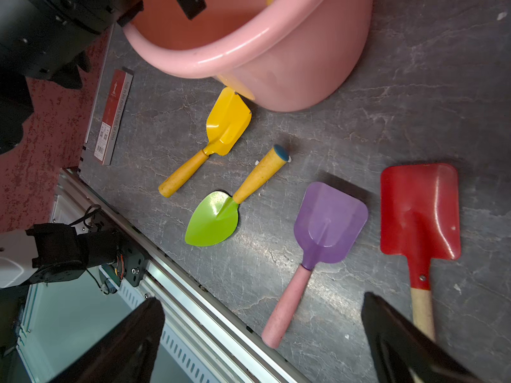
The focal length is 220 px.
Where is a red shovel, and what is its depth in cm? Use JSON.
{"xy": [420, 205], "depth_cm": 22.3}
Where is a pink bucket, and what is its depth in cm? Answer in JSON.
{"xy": [281, 51], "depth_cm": 15.2}
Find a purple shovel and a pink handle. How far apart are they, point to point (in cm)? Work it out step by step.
Purple shovel: at (332, 216), depth: about 26.0 cm
Pink handle: at (277, 325), depth: about 26.6 cm
Difference across the image: about 14.3 cm
Depth difference = 26.6 - 26.0 = 0.6 cm
Total distance = sqrt(difference across the image^2 + depth difference^2) = sqrt(14.3^2 + 0.6^2) = 14.3 cm
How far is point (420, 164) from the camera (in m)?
0.220
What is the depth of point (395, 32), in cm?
24.3
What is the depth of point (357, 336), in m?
0.254
